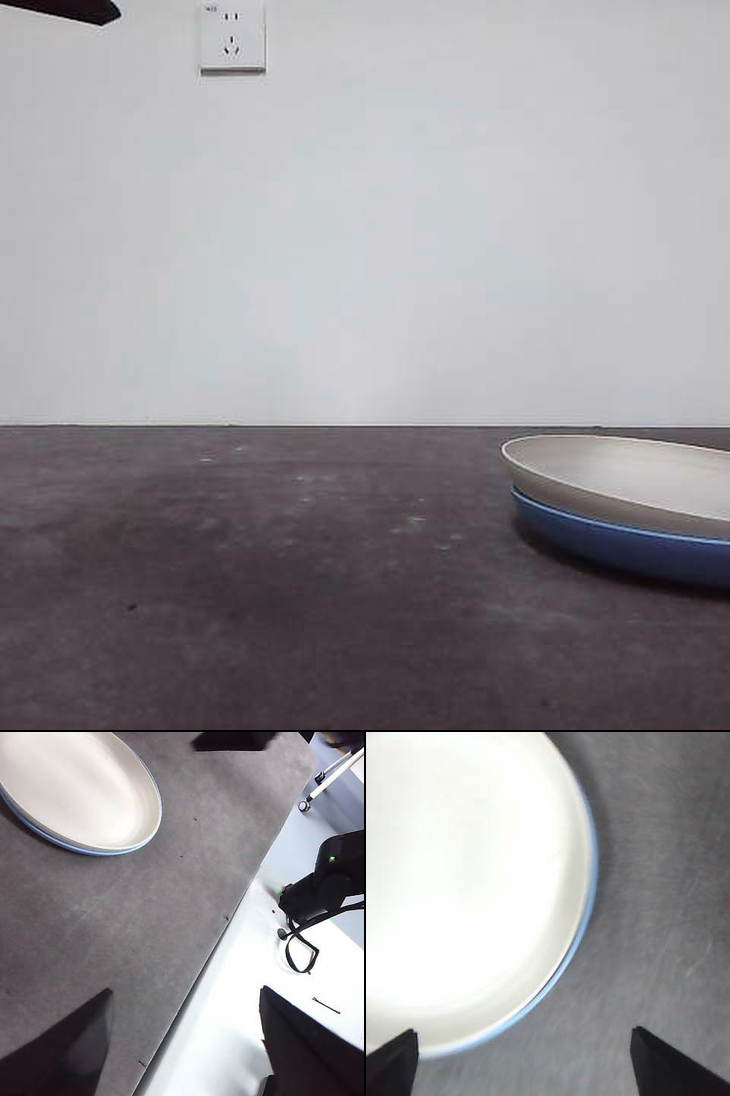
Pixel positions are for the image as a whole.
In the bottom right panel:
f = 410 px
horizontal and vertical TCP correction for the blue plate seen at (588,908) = right 34 millimetres, up 9 millimetres
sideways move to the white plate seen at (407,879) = left 72 millimetres
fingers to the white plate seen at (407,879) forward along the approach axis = 146 millimetres
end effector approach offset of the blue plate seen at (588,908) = 110 millimetres
